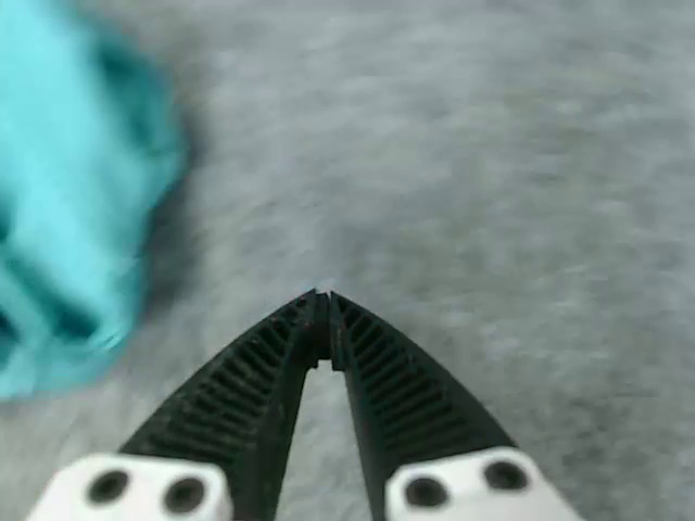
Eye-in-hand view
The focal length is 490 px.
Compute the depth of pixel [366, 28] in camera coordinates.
14.1 centimeters, roughly.
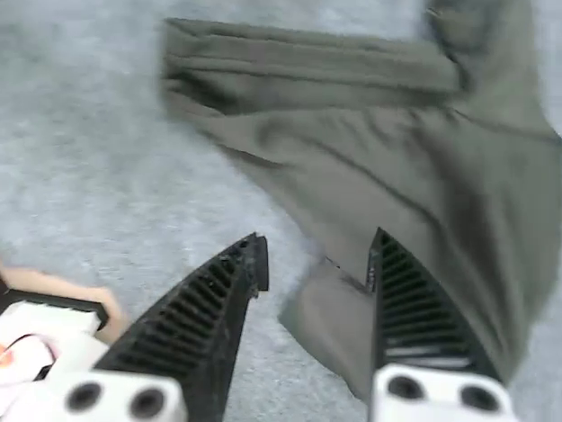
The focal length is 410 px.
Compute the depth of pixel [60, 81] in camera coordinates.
21.7 centimeters, roughly.
